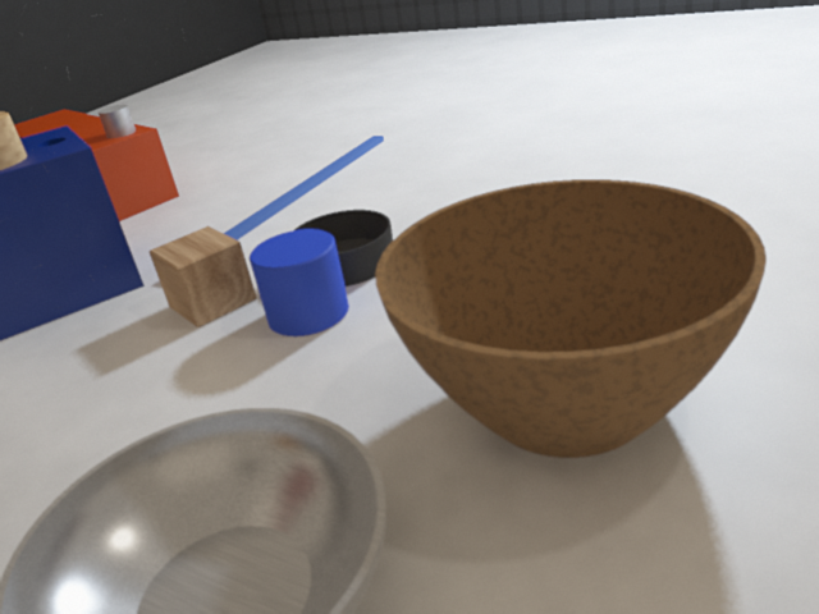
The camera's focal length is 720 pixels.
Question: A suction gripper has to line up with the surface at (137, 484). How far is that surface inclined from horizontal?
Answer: about 55 degrees

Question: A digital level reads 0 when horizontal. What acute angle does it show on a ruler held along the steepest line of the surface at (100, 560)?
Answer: about 40 degrees

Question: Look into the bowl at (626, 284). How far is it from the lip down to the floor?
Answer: about 0.058 m

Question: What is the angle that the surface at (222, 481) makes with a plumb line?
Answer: about 50 degrees

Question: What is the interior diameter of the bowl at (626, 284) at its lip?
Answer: about 0.111 m

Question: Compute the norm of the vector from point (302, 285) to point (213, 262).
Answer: about 0.055 m

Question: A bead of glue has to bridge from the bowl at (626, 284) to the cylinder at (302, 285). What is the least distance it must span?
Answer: about 0.061 m

